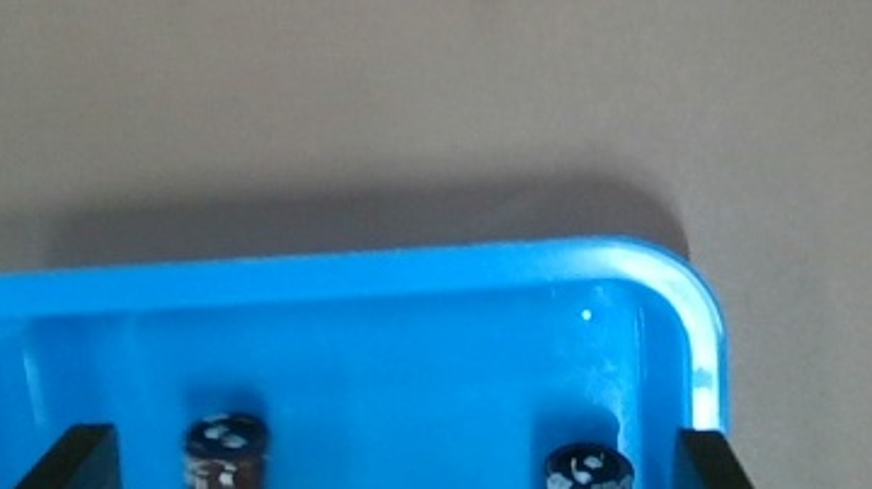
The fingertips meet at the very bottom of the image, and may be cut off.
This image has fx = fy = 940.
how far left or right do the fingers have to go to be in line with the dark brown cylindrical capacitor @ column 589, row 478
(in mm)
right 54 millimeters
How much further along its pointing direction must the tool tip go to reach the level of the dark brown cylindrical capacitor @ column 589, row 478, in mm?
137 millimeters
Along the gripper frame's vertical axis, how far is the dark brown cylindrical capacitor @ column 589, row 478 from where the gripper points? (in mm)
down 66 millimeters
